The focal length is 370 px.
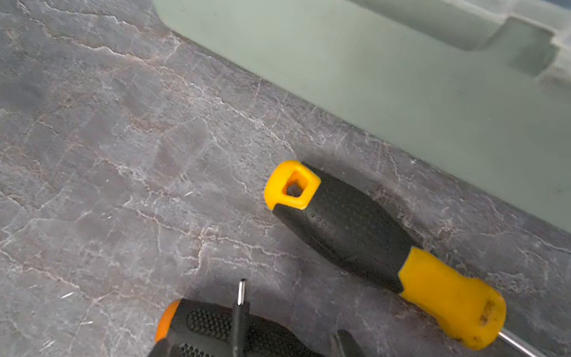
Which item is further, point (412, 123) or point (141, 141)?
point (141, 141)

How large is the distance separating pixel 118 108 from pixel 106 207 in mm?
55

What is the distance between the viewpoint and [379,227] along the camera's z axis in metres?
0.157

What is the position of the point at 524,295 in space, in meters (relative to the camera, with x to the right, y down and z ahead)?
(0.109, 0.050, 0.185)

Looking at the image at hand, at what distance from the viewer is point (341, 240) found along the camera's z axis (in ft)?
0.508

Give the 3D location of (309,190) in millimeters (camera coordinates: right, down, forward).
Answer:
(9, 4, 160)

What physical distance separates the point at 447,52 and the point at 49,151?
0.195m

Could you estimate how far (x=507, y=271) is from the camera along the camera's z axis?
188 mm

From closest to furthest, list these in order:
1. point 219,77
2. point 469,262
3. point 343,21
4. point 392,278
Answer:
point 343,21, point 392,278, point 469,262, point 219,77

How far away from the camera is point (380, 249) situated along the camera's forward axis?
0.156m

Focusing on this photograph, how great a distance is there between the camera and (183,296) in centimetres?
17.2

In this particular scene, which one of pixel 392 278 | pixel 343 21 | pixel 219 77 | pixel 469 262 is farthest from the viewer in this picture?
pixel 219 77

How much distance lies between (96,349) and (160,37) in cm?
16.4

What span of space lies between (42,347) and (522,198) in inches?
8.97

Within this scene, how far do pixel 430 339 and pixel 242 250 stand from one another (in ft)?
0.301

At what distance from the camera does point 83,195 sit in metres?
0.184

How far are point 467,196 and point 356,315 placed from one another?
0.082m

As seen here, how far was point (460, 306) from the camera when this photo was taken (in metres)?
0.157

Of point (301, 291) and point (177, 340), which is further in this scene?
point (301, 291)

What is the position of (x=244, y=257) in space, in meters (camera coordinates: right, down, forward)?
(-0.021, 0.035, 0.180)

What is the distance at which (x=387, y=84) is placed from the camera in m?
0.153

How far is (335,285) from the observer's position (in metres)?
0.179

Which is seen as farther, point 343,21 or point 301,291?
point 301,291
